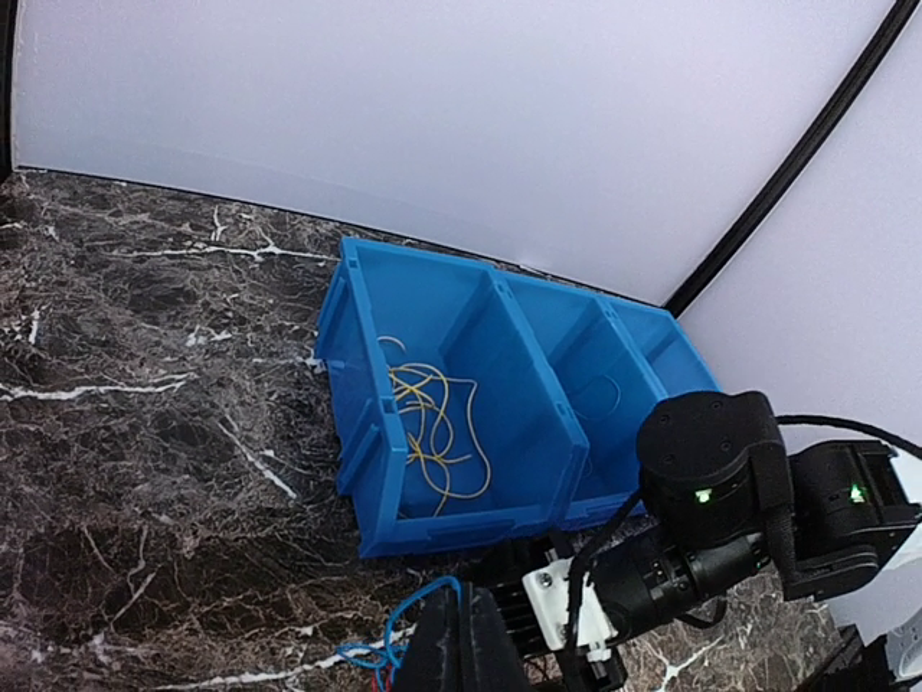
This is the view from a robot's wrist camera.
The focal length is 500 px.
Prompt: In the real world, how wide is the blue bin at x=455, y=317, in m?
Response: approx. 0.178 m

